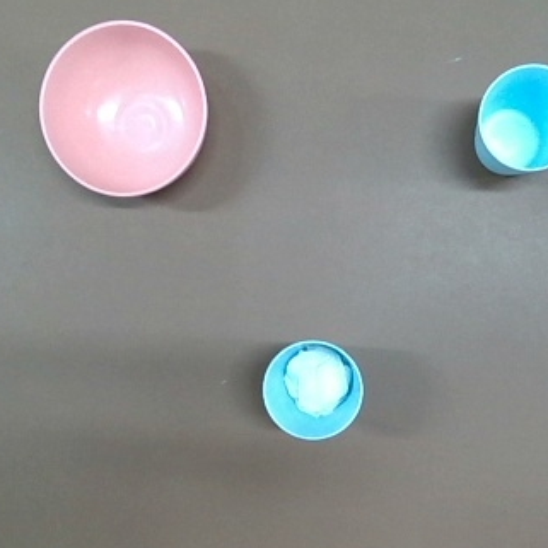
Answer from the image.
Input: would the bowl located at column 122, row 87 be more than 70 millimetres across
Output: Yes
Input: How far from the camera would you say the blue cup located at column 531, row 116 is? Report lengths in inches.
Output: Somewhere near 21.5 inches.
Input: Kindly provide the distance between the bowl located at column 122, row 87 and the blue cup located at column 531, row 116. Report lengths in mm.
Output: Around 342 millimetres, point to point.
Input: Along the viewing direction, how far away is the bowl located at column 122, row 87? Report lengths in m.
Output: 0.550 metres.
